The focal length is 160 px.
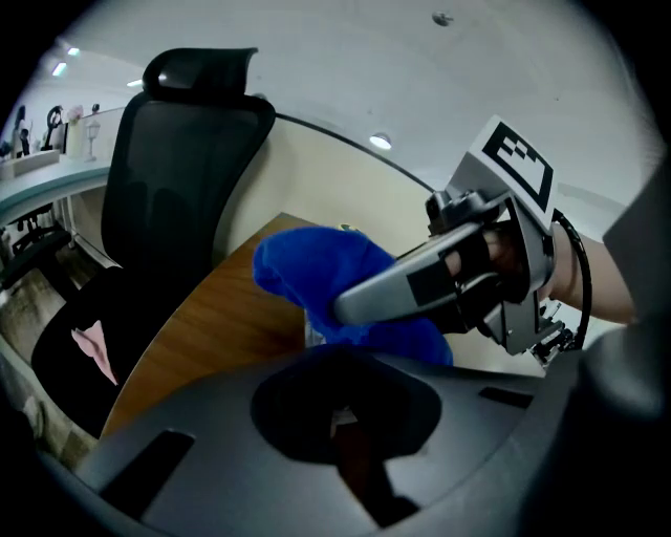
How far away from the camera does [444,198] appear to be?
11.3 centimetres

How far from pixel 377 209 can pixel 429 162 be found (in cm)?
28.6

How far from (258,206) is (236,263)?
338mm

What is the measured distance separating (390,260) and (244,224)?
1.677 ft

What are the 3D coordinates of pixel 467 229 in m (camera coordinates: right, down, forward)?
(0.068, -0.020, 0.070)

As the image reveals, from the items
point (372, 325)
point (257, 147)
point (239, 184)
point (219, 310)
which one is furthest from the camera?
point (239, 184)

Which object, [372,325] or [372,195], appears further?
[372,195]

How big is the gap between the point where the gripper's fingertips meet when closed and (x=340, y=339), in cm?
1.0

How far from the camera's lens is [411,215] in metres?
0.509

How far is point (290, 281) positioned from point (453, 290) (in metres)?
0.095

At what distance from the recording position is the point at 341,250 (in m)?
0.107

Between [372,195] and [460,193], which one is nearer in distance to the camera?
[460,193]

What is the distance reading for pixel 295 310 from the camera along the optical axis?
0.556 ft

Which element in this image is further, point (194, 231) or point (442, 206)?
point (194, 231)

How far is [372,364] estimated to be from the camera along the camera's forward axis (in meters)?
0.079

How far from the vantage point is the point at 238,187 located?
0.411 metres

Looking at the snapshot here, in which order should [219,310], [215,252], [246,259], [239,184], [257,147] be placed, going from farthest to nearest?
[215,252], [239,184], [257,147], [246,259], [219,310]

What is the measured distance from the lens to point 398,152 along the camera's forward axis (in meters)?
0.451

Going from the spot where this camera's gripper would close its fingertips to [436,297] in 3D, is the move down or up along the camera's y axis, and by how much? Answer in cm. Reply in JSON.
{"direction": "up", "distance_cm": 3.7}

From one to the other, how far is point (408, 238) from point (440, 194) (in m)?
0.463

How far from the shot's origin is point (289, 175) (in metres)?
0.418

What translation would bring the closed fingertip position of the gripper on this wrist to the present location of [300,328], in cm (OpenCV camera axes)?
(-4.7, 0.9, 4.3)

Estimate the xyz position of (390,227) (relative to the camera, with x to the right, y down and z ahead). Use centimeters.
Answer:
(17.8, -13.9, 52.1)

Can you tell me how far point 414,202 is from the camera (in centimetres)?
49.1

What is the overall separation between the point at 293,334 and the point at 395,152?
0.595 m

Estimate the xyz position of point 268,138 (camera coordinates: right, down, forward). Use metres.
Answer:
(-0.200, -0.370, 0.360)

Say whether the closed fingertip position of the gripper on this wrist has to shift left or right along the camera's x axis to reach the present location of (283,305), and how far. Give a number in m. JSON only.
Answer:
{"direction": "left", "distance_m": 0.069}
